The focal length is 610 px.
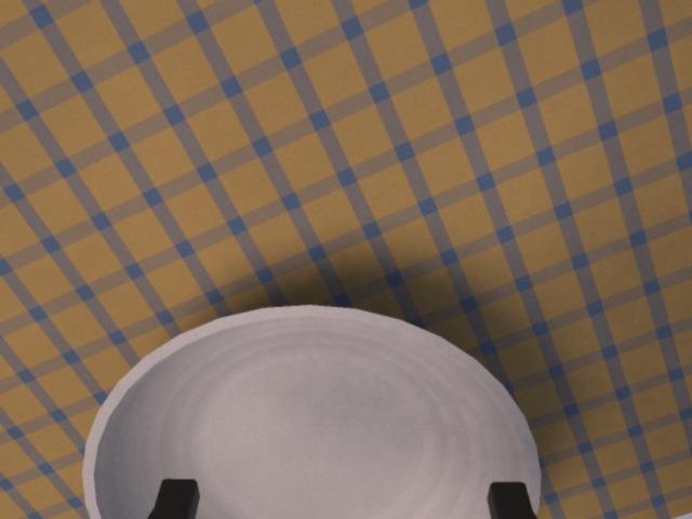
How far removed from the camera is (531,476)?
0.161 metres

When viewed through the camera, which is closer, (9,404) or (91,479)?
(91,479)

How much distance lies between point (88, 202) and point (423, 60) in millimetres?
92

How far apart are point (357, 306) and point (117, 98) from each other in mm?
81

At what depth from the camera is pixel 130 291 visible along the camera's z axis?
0.167 m

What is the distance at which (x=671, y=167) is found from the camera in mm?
153

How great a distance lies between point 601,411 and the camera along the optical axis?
0.605ft

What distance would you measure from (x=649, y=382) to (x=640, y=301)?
0.028 metres

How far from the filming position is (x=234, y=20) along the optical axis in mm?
139

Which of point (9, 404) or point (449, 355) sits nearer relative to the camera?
point (449, 355)

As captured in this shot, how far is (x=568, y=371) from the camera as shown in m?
0.179

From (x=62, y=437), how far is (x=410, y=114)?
0.143 meters

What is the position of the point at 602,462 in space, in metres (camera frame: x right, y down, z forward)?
(0.082, 0.064, 0.193)

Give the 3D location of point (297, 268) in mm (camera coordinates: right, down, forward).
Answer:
(-13, 2, 165)

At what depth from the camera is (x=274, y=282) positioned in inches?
6.55

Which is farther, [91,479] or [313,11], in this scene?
[91,479]

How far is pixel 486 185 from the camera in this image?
0.509 ft
